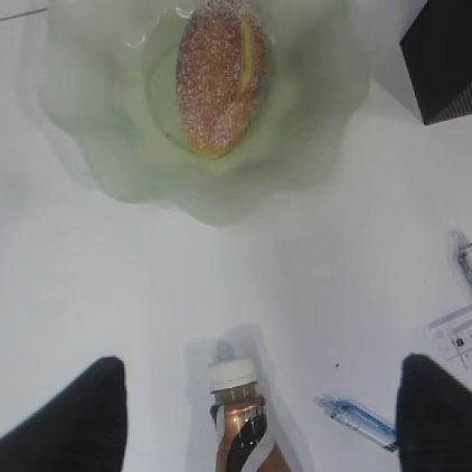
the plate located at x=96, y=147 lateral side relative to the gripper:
left
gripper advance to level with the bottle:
17 cm
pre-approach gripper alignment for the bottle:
left: 0 cm; down: 18 cm
